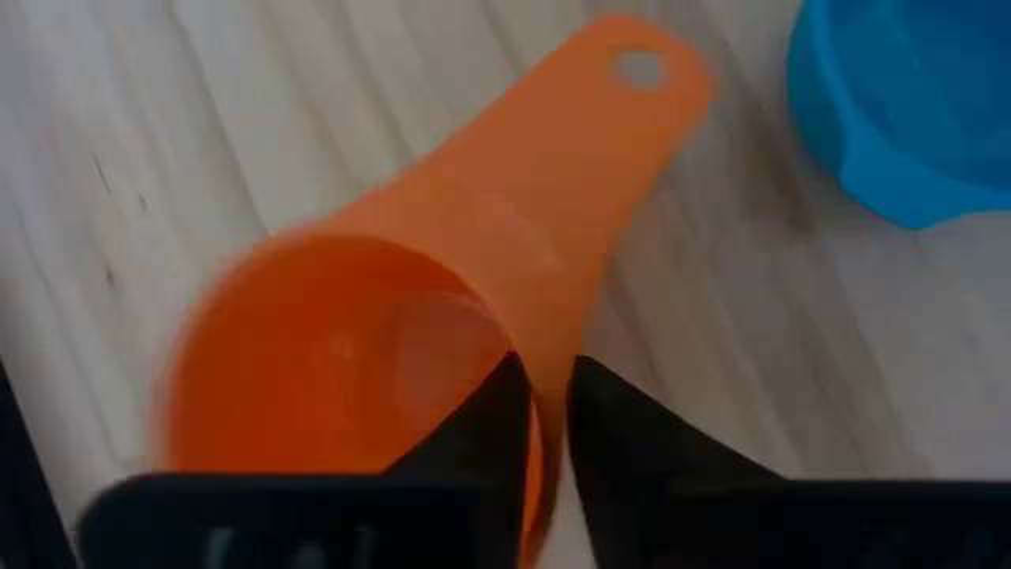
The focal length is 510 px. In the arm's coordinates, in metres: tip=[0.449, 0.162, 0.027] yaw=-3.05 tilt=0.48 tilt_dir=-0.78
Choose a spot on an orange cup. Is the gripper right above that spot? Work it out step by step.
Orange cup: pixel (409, 316)
Where the gripper would land: (585, 359)
Offset right in the picture ≈ -0.044 m
Offset up in the picture ≈ 0.012 m
Picture right, in the arm's axes = (cos(yaw), sin(yaw)) = (cos(-3.05), sin(-3.05)) = (-0.996, -0.091)
Picture up, in the arm's axes = (-sin(yaw), cos(yaw)) = (0.091, -0.996)
Move = offset right · picture right + offset up · picture up = -0.044 · (-0.996, -0.091) + 0.012 · (0.091, -0.996) = (0.045, -0.008) m
New position = tip + move = (0.449, 0.162) + (0.045, -0.008) = (0.494, 0.154) m
Distance to move = √(0.045² + (-0.008)²) = 0.046 m
Lined up (within 0.02 m)? 0.046 ≥ 0.02, so no
